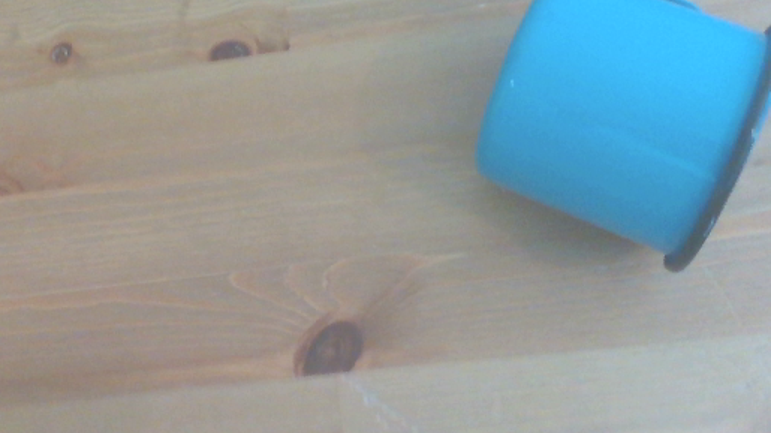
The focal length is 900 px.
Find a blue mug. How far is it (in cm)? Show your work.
Position in the image: (626, 113)
Opposite edges: (509, 50), (743, 165)
Size in the image = √((743 - 509)² + (165 - 50)²) = 261 px
Real size ≈ 8.0 cm
Depth = focal length · real size / size in the image = 900 · 8.0 / 261 = 27.6 cm
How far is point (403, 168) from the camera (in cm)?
38.5
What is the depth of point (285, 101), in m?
0.399
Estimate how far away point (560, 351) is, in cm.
36.2
